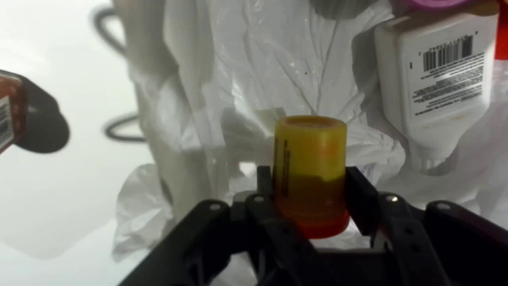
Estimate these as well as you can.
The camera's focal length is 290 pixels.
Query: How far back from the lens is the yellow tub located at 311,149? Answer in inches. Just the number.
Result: 5.4
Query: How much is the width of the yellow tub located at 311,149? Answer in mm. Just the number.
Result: 36
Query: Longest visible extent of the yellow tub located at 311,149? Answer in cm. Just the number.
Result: 6.2
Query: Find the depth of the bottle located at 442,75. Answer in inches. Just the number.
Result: 6.4
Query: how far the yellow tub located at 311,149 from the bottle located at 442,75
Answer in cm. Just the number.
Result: 9.3
